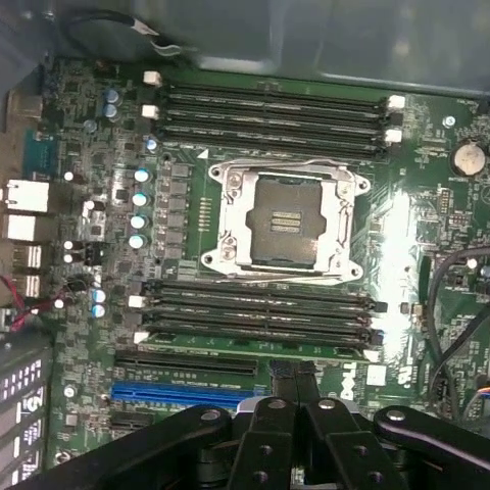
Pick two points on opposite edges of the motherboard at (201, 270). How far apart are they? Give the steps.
True span ≈ 25.5 cm
Opposite edges: (16, 260), (426, 283)
Apparent span = √((426 - 16)² + (283 - 260)²) = 411 px
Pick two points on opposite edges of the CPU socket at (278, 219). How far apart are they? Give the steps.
True span ≈ 8.4 cm
Opposite edges: (219, 217), (352, 223)
Apparent span = √((352 - 219)² + (223 - 217)²) = 133 px
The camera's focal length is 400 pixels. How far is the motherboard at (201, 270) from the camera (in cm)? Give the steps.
Depth = focal length × true span / apparent span = 400 × 25.5 / 411 = 24.8 cm
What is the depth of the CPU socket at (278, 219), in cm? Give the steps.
Depth = focal length × true span / apparent span = 400 × 8.4 / 133 = 25.3 cm
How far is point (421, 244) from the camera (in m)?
0.260
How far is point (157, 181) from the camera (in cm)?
25.5
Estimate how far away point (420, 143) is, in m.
0.258
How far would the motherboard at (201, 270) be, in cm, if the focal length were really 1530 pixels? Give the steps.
Depth = focal length × true span / apparent span = 1530 × 25.5 / 411 = 94.9 cm
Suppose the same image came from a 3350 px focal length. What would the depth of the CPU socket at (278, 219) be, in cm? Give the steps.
Depth = focal length × true span / apparent span = 3350 × 8.4 / 133 = 211.6 cm
